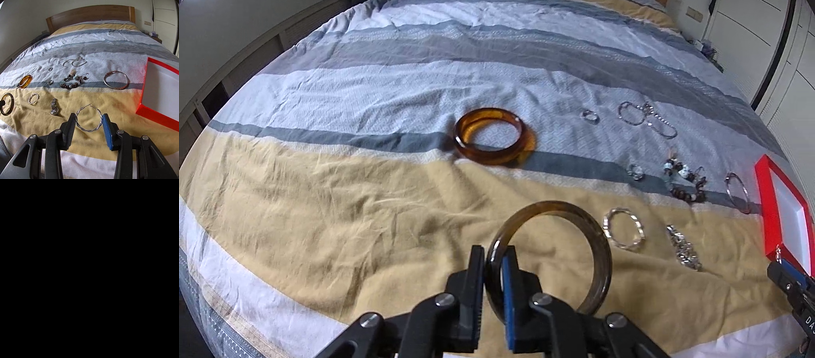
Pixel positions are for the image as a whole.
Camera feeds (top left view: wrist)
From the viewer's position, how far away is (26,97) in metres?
0.224

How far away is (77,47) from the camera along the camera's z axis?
1.487ft

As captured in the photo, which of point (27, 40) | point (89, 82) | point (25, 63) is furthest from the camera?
point (27, 40)

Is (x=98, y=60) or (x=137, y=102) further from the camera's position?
(x=98, y=60)

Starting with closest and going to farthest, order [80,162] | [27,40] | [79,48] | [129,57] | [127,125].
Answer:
1. [80,162]
2. [127,125]
3. [129,57]
4. [79,48]
5. [27,40]

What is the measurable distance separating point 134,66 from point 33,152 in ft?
1.039

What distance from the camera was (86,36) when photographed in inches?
26.40

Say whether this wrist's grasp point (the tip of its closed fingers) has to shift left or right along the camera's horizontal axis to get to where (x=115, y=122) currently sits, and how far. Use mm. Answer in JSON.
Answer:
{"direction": "right", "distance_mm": 48}

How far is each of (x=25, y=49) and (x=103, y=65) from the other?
195.8 cm

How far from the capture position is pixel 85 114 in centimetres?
16.9

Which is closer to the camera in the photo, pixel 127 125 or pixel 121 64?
pixel 127 125

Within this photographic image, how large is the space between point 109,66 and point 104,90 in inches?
3.95

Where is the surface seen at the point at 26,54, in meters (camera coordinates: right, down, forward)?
(-0.706, -0.402, 0.704)

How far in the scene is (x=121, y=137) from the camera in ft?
0.215

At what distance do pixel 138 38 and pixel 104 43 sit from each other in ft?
1.277

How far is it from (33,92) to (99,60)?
0.852ft

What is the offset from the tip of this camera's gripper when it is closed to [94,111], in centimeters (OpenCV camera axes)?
(1.0, 0.3, 4.2)

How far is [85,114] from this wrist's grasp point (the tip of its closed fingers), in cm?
4.3

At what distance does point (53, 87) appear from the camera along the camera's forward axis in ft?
0.798

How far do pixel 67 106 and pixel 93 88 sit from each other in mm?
77

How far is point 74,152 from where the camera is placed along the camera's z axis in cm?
12.0

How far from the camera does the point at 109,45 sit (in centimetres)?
40.6

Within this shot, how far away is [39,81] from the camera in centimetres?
27.4

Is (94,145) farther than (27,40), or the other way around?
(27,40)

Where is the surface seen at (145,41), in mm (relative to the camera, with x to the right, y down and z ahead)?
(459, -401, 496)

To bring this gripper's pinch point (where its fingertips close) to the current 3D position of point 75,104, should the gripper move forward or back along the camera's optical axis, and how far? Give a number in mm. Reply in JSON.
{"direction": "forward", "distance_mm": 64}

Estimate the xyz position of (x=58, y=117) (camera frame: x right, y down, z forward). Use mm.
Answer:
(-68, 61, 170)
